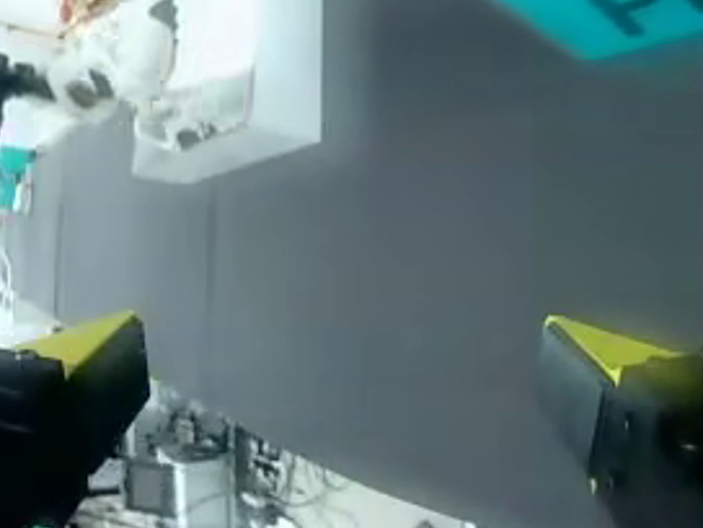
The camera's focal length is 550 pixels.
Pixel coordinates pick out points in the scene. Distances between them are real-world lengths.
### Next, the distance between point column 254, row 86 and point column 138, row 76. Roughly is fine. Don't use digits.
thirteen centimetres

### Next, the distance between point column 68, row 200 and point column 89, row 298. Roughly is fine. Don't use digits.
forty-five centimetres

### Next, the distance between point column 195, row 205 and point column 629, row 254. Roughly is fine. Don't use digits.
seventy centimetres

